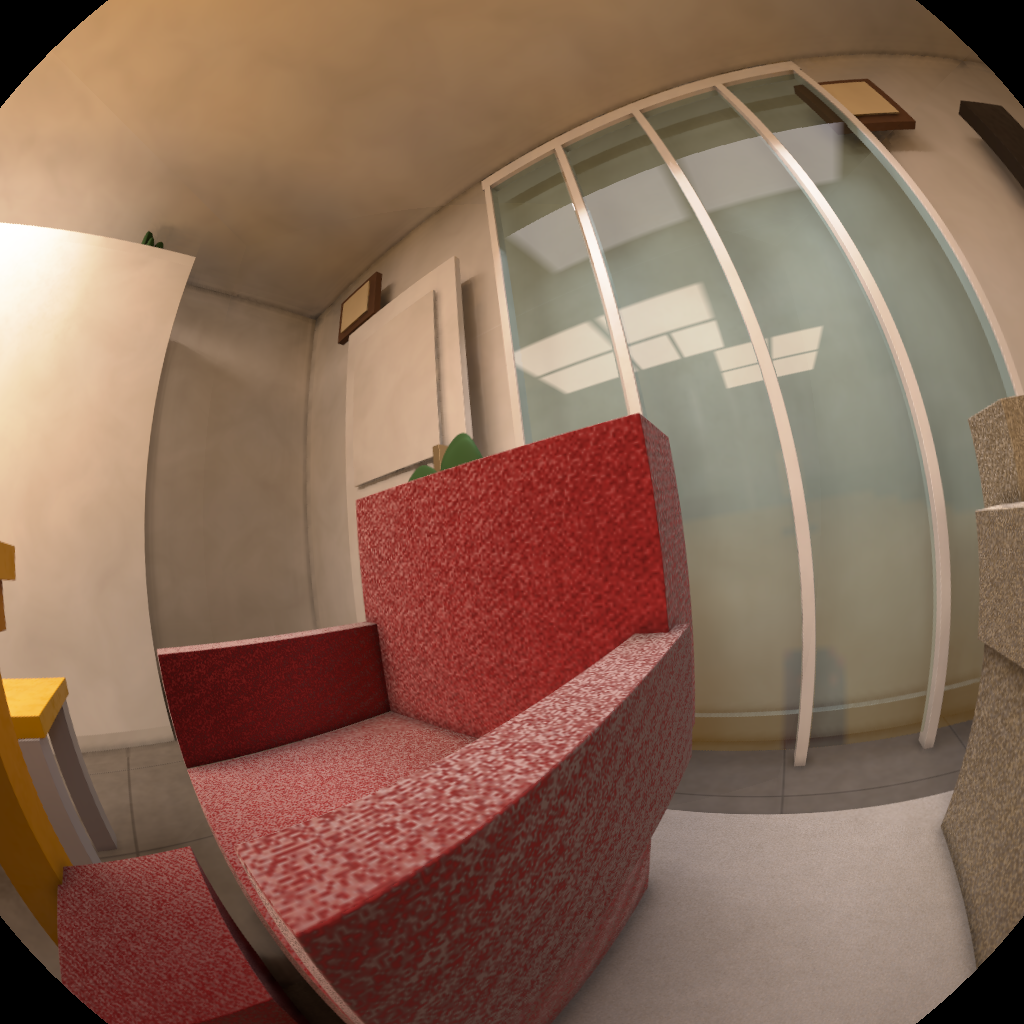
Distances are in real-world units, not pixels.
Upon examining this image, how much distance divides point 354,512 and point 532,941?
2117mm

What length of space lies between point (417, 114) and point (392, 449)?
1.88 metres

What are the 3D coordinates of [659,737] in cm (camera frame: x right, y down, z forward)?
(15.6, 23.9, 34.9)

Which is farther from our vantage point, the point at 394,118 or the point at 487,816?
the point at 394,118

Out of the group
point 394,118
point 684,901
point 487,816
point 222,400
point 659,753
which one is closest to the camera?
point 487,816

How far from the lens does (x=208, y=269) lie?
1934mm

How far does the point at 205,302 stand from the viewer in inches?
83.60

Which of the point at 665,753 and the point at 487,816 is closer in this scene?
the point at 487,816

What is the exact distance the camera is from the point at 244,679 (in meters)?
0.57

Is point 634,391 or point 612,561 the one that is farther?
point 634,391

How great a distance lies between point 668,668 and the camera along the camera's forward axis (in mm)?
392

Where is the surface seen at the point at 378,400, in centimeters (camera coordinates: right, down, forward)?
(-69.5, -58.0, 191.2)

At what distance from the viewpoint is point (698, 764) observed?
0.95 m

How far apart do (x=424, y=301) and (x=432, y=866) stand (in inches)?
81.09

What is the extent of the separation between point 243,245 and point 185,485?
1.74 meters

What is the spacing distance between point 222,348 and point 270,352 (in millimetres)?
435

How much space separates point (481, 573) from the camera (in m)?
0.67

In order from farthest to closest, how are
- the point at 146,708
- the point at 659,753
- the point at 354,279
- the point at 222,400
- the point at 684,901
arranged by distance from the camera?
1. the point at 354,279
2. the point at 222,400
3. the point at 146,708
4. the point at 684,901
5. the point at 659,753

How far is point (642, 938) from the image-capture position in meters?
0.36

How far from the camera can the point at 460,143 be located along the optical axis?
1525mm

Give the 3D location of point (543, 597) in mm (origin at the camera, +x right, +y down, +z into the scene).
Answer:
(48, 131, 591)

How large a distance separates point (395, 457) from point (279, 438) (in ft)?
5.15

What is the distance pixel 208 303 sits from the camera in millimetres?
2146
